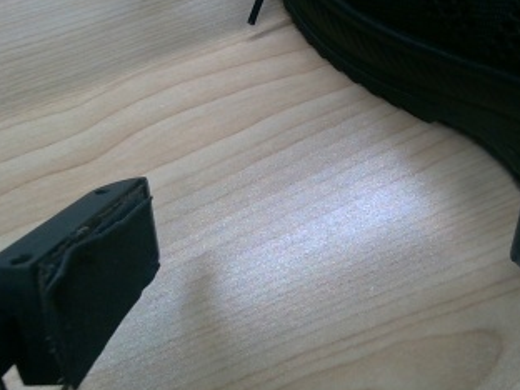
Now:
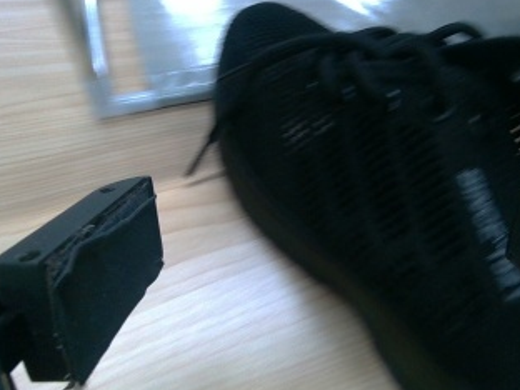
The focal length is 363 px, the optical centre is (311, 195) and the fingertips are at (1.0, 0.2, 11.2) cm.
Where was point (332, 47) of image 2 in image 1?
out of view
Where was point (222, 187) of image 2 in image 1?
[291, 37]
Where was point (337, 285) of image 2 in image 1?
[464, 122]
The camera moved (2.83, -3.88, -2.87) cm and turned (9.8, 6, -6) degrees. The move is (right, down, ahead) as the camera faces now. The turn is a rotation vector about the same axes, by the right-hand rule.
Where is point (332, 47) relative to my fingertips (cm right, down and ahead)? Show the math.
Same point in image 1: out of view, so can't triangulate
Depth by eye ≈ 16.8 cm
Right of the camera = (x − centre x) × depth / focal length = (332 − 311) × 16.8 / 363 = 1.0 cm
Down from the camera = (y − centre y) × depth / focal length = (47 − 195) × 16.8 / 363 = -6.8 cm
From the fingertips = (right, down, depth) − fingertips = (1.0, -6.8, 16.8) − (1.0, 0.2, 11.2) = (0.0, -7.0, 5.6) cm
Is that point where the fingertips would close? no
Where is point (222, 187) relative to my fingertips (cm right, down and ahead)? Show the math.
Same point in image 1: (291, 37)
Lens distortion: small
With the camera's turn undone = (291, 37) rotated by (-9.8, -6, 6) degrees = (268, 102)
Shift in y = 102 − 187 = -85 px
Pixels from centre = 102 − 195 = -93 px
Depth = (focal length × move down − pixels from centre × move ahead) / shift = (363 × (-3.88) − (-93) × (-2.87)) / (-85) = (-1408.44 − 266.91) / (-85) = -1675.35 / (-85) = 19.7 cm
Right of the camera = (x − centre x) × depth / focal length = (222 − 311) × 19.7 / 363 = -4.8 cm
Down from the camera = (y − centre y) × depth / focal length = (187 − 195) × 19.7 / 363 = -0.4 cm
From the fingertips = (right, down, depth) − fingertips = (-4.8, -0.4, 19.7) − (1.0, 0.2, 11.2) = (-5.8, -0.6, 8.5) cm
Is that point where the fingertips would close? no
